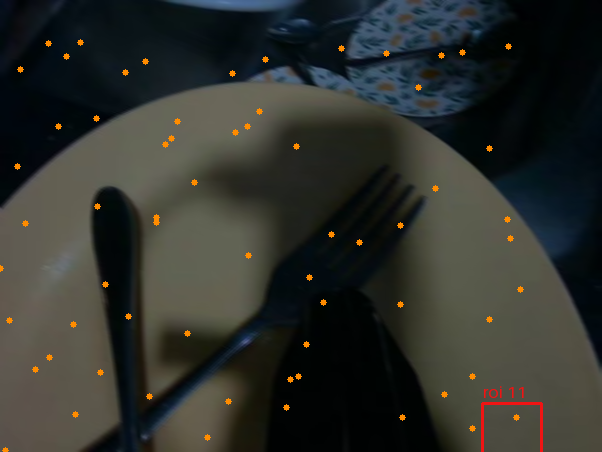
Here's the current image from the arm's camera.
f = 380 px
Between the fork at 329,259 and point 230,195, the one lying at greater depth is point 230,195.
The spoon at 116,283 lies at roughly 13.5 cm from the camera.
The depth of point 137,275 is 14.2 cm.
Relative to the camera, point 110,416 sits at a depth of 12.4 cm.
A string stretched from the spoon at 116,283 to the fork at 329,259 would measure 7.7 cm.
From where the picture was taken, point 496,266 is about 11.0 cm away.
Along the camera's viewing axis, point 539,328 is 10.0 cm out.
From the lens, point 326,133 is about 13.9 cm away.
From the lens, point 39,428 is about 12.3 cm away.
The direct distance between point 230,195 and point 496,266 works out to 9.5 cm.
